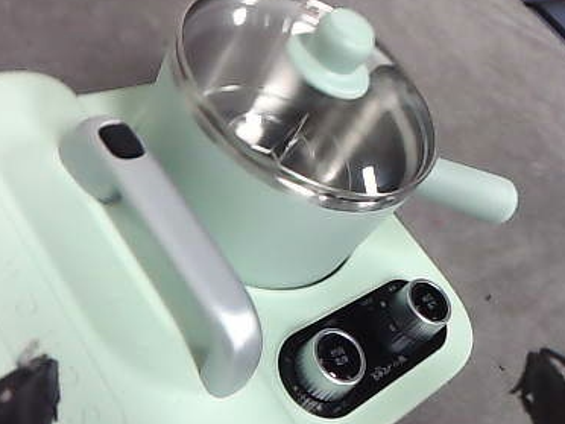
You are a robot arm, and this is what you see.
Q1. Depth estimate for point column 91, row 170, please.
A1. ~32.3 cm

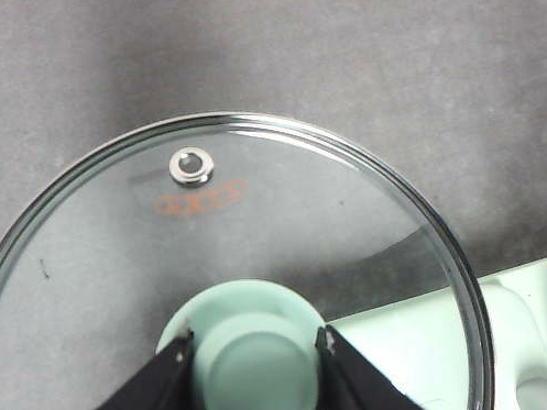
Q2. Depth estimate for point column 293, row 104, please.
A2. ~42.0 cm

